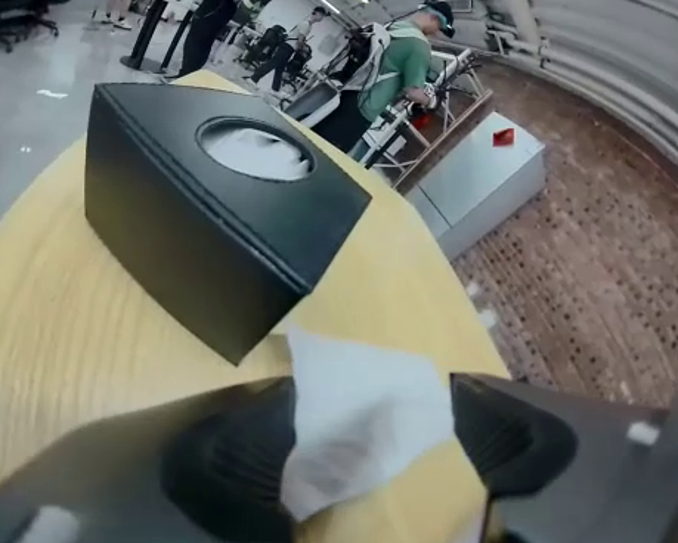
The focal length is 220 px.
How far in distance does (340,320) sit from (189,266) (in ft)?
0.38

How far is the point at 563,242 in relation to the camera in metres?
1.17

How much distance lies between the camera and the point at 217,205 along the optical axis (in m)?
0.07

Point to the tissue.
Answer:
[356,399]

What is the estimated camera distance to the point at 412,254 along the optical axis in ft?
1.18

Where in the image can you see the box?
(213, 207)

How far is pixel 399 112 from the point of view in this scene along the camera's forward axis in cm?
191.1

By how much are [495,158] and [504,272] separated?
912 mm

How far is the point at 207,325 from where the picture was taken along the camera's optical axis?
97 mm

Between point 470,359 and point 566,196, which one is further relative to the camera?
point 566,196

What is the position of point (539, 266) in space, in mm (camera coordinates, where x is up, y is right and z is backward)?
(31, 1523, -1301)

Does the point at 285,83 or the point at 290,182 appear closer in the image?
the point at 290,182

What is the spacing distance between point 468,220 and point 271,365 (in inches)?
64.10

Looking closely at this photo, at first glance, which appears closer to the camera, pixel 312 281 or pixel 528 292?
pixel 312 281

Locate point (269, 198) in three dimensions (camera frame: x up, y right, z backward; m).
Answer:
(0.028, -0.027, -0.083)

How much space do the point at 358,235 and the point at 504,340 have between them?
180.9 centimetres

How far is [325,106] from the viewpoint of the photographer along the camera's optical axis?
108.0 cm

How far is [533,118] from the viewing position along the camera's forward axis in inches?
54.14

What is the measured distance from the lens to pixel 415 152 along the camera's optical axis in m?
2.42
